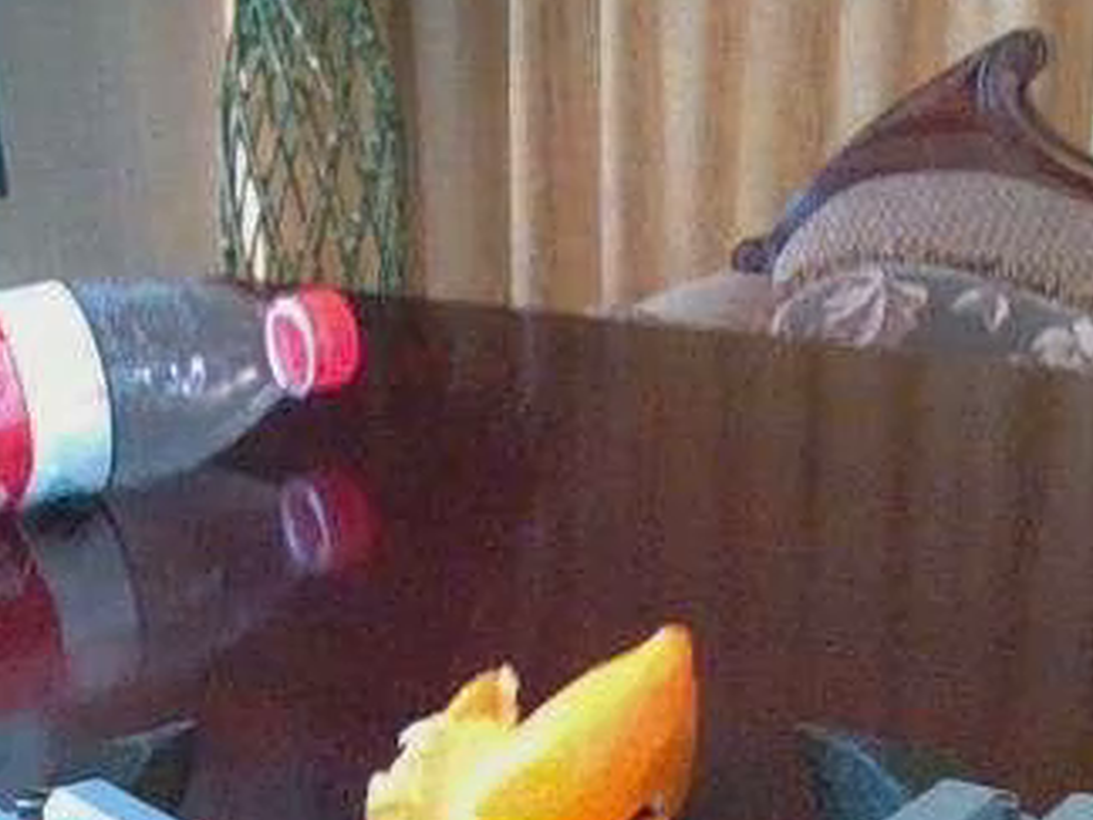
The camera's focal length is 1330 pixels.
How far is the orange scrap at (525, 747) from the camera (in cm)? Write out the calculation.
Real span ≈ 4.6 cm
Edges: (399, 747), (696, 747)
Apparent span = 696 - 399 = 297 px
Distance from the camera = focal length · real span / apparent span = 1330 · 4.6 / 297 = 20.6 cm
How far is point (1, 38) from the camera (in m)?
2.512
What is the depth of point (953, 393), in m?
0.427
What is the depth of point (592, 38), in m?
2.442
